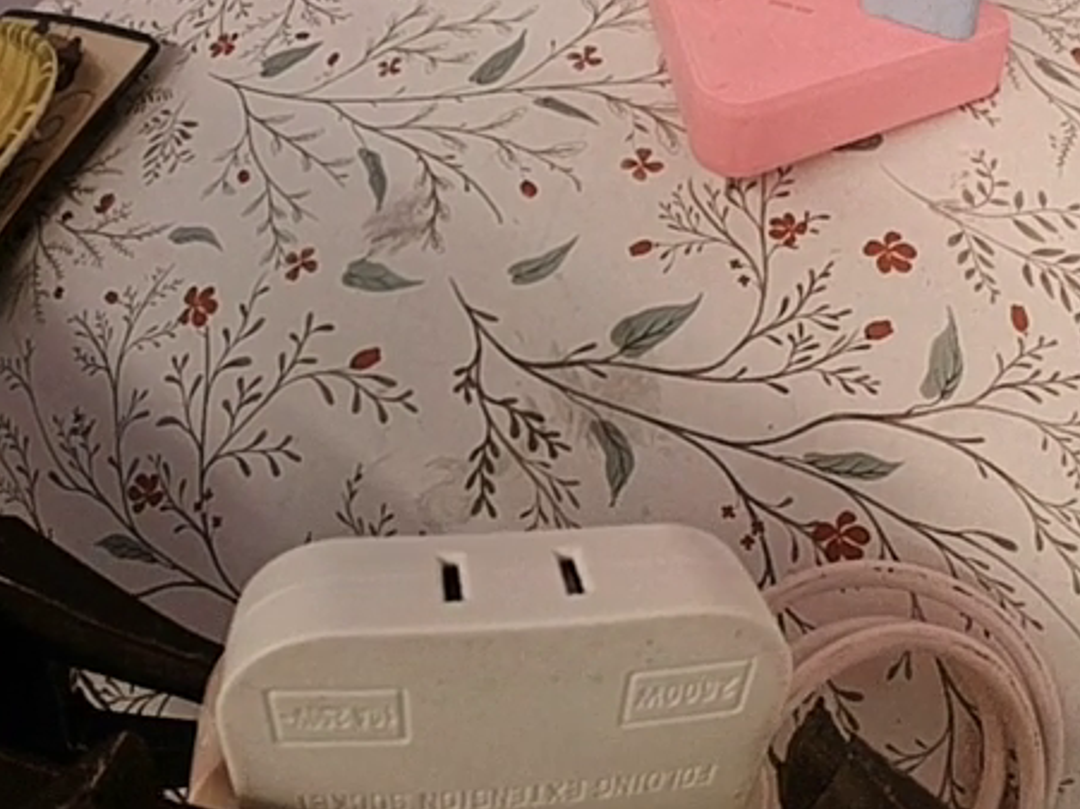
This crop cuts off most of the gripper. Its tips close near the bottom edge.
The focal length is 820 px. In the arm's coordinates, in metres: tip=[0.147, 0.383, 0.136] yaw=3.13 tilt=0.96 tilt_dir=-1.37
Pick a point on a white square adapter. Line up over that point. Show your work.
White square adapter: at (470, 716)
Where the gripper would land: (472, 781)
Offset right in the picture ≈ 0.006 m
Offset up in the picture ≈ 0.008 m
Picture right, in the arm's axes = (cos(yaw), sin(yaw)) = (cos(3.13), sin(3.13)) = (-1.000, 0.012)
Picture up, in the arm's axes = (-sin(yaw), cos(yaw)) = (-0.012, -1.000)
Move = offset right × picture right + offset up × picture up = 0.006 × (-1.000, 0.012) + 0.008 × (-0.012, -1.000) = (-0.006, -0.008) m
Target = tip + move = (0.147, 0.383) + (-0.006, -0.008) = (0.141, 0.375) m
Length of the move = √((-0.006)² + (-0.008)²) = 0.010 m
Lined up already (within 0.02 m)? 0.010 < 0.02, so yes
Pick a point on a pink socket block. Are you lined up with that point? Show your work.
Pink socket block: at (784, 75)
Where the gripper would land: (472, 781)
Offset right in the picture ≈ 0.079 m
Offset up in the picture ≈ 0.183 m
Picture right, in the arm's axes = (cos(yaw), sin(yaw)) = (cos(3.13), sin(3.13)) = (-1.000, 0.012)
Picture up, in the arm's axes = (-sin(yaw), cos(yaw)) = (-0.012, -1.000)
Move = offset right × picture right + offset up × picture up = 0.079 × (-1.000, 0.012) + 0.183 × (-0.012, -1.000) = (-0.081, -0.182) m
Target = tip + move = (0.147, 0.383) + (-0.081, -0.182) = (0.066, 0.201) m
Length of the move = √((-0.081)² + (-0.182)²) = 0.199 m
Lined up (within 0.02 m)? 0.199 ≥ 0.02, so no
